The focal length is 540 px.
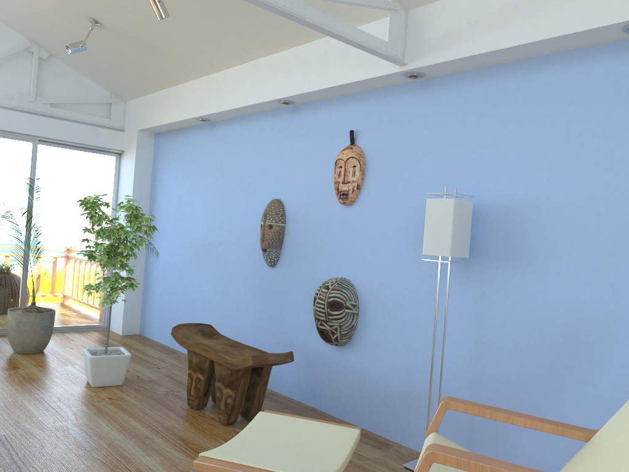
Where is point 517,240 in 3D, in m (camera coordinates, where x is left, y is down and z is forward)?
(-1.04, 0.02, 2.79)

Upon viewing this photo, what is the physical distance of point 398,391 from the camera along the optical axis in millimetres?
3299

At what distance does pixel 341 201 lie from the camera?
3711mm

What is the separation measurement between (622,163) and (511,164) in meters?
0.54

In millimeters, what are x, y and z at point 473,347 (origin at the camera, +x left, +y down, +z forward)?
(-859, 603, 2946)

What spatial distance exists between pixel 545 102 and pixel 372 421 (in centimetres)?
213

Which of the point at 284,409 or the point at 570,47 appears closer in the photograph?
the point at 570,47

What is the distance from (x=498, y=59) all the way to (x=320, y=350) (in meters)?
2.19

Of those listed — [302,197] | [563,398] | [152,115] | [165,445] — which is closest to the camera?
[563,398]

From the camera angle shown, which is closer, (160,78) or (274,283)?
(274,283)

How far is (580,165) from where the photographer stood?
2.58m

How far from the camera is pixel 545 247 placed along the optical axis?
2686 mm

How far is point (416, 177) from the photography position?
130 inches

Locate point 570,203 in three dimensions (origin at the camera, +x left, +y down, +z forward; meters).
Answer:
(-1.23, -0.16, 2.61)

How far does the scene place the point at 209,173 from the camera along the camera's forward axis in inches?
200

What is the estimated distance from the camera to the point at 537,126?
2.75 metres

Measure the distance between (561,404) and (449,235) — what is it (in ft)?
3.14

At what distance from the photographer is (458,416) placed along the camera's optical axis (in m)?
2.99

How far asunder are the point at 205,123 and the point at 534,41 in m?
3.32

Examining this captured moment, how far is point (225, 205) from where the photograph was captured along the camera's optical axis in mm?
4842

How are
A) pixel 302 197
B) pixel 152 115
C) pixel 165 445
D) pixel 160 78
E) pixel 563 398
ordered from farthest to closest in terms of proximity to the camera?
1. pixel 152 115
2. pixel 160 78
3. pixel 302 197
4. pixel 165 445
5. pixel 563 398

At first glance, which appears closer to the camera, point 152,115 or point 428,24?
point 428,24

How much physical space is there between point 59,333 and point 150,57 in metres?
2.98
